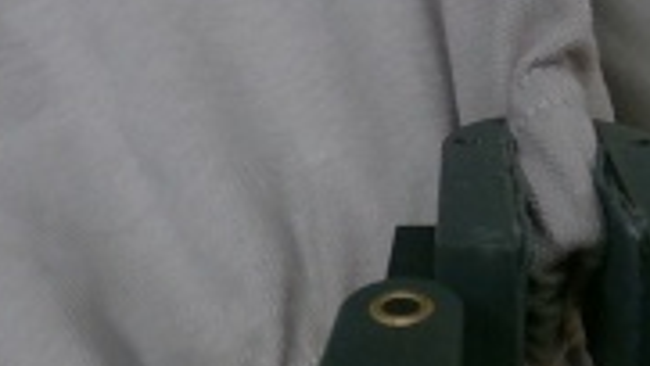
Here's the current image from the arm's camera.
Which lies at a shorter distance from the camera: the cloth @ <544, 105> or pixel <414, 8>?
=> The cloth @ <544, 105>
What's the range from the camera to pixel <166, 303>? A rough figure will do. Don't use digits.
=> Eleven centimetres
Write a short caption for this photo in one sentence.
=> A dark gripper pinches a fold of soft, light grey fabric.
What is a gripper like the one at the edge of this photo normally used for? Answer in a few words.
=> Grasping and holding objects
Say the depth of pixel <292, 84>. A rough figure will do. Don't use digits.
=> Twelve centimetres
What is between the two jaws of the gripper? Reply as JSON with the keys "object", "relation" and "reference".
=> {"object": "fold of grey fabric", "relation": "between", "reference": "gripper jaws"}
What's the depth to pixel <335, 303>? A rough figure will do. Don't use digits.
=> Eleven centimetres
